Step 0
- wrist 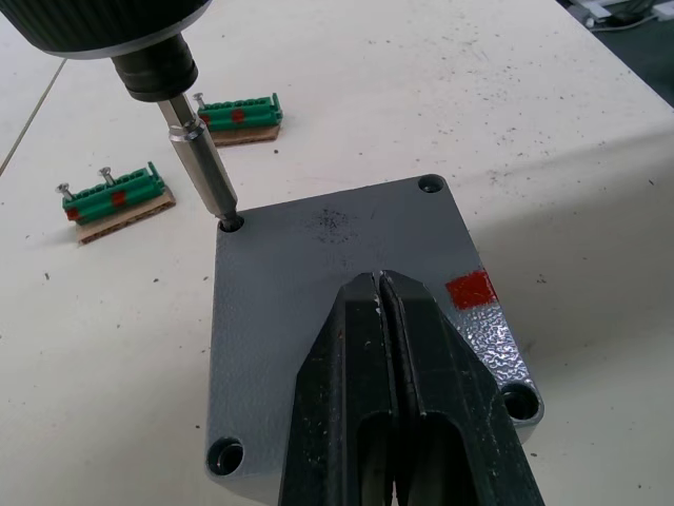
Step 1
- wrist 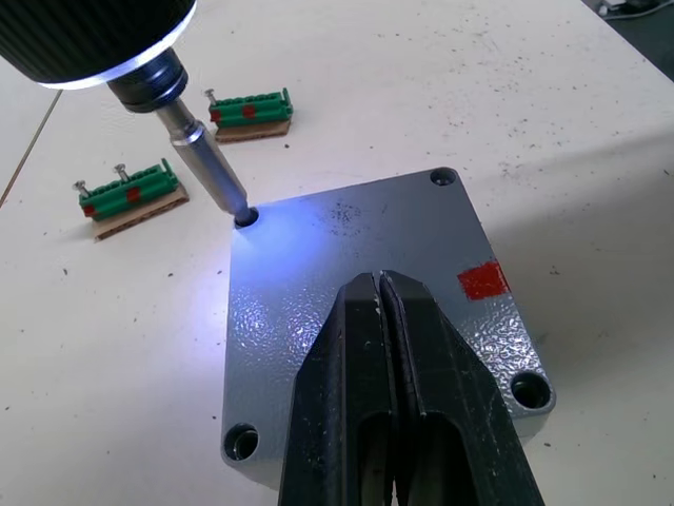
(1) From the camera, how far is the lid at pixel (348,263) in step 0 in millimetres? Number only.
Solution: 112
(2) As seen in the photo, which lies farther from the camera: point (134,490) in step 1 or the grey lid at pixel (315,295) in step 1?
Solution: point (134,490) in step 1
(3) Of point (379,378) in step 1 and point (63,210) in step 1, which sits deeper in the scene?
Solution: point (63,210) in step 1
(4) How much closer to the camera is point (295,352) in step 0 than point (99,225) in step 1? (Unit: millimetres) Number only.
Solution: 115
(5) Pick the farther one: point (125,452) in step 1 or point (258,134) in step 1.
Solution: point (258,134) in step 1
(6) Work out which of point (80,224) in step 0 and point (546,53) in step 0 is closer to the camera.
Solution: point (80,224) in step 0
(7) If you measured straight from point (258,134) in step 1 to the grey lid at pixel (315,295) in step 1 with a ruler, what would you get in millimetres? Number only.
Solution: 160
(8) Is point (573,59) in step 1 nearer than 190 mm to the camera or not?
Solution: No.
